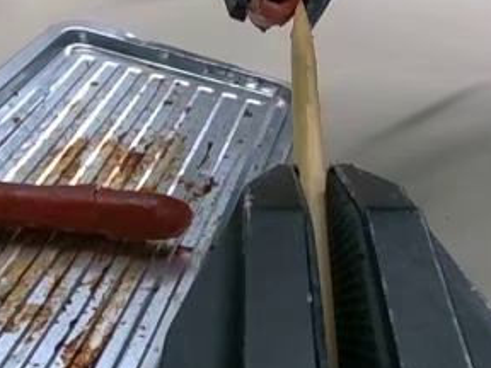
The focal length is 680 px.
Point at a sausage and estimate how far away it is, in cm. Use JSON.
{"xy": [74, 208], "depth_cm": 23.8}
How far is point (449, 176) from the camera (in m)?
0.306
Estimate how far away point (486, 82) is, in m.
0.390
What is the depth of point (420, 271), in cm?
6.9
